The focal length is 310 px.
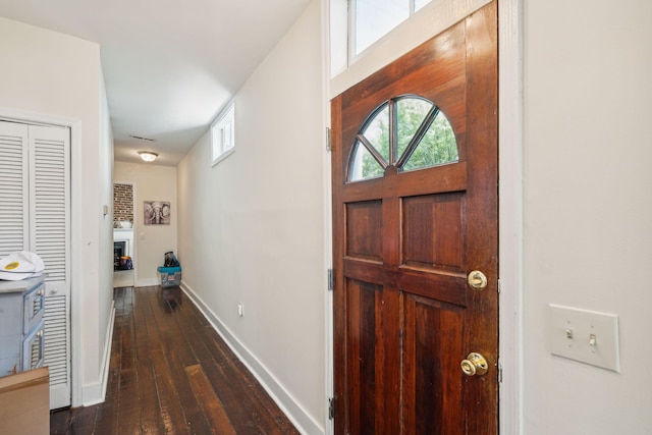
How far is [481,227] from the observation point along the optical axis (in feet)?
3.04

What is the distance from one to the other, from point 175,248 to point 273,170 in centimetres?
540

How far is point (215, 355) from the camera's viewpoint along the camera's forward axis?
3109 millimetres

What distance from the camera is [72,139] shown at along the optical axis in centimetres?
224

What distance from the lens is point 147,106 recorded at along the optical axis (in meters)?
3.53

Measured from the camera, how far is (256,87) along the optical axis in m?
2.71

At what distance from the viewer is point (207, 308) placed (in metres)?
4.33

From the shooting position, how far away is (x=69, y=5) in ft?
6.23

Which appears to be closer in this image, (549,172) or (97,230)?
(549,172)

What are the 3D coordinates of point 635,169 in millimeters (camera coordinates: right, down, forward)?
(664, -103, 656)

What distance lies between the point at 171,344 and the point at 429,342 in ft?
10.4

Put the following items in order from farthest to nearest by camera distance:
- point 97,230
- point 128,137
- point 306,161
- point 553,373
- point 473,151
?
point 128,137, point 97,230, point 306,161, point 473,151, point 553,373

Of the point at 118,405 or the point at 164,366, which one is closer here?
the point at 118,405

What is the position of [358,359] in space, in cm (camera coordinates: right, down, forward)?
(15, 68, 147)

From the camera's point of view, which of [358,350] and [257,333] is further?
[257,333]

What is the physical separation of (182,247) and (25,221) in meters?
4.22

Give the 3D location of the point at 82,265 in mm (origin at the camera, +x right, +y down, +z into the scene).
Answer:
(-1824, 358, 2283)

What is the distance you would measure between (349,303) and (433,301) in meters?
0.54

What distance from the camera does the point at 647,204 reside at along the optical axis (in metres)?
0.64

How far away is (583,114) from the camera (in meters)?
0.73

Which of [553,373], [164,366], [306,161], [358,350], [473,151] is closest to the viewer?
[553,373]

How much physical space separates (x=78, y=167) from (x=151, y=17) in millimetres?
1190

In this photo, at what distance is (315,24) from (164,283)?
5981 millimetres
